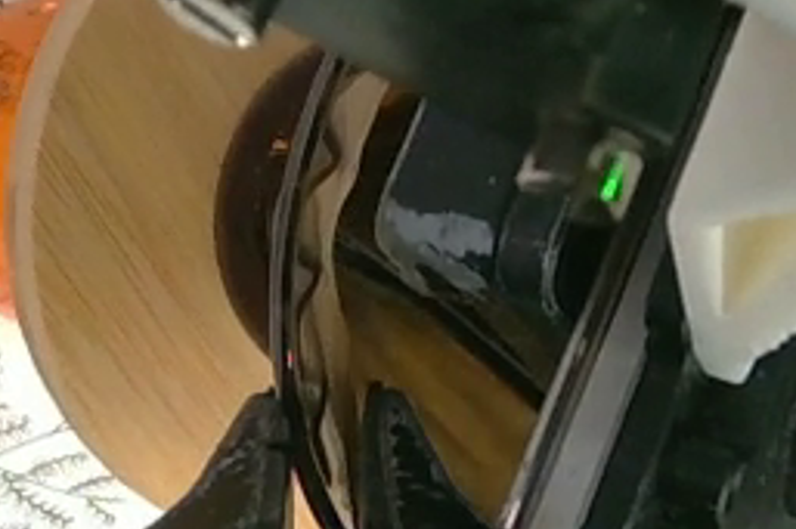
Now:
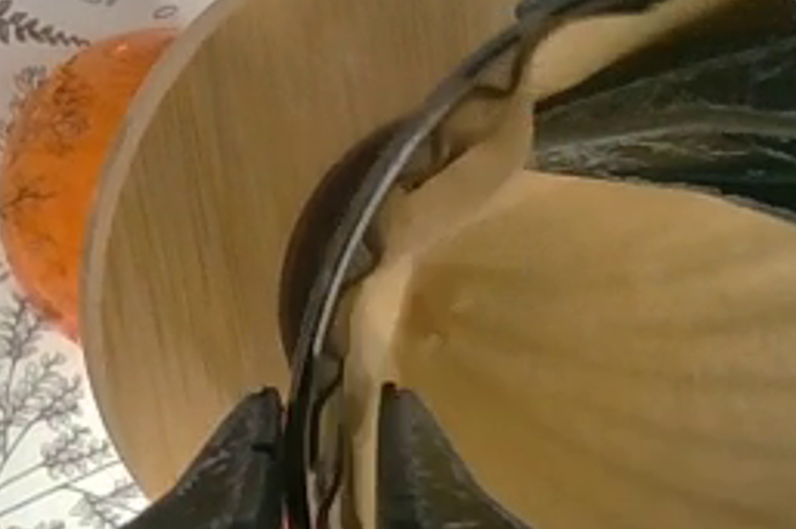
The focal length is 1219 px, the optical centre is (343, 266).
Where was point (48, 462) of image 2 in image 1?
out of view
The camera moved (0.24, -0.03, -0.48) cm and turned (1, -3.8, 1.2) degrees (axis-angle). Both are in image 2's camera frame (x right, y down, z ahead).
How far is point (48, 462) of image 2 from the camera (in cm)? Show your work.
Same point in image 1: out of view, so can't triangulate
Estimated depth ~ 32.6 cm
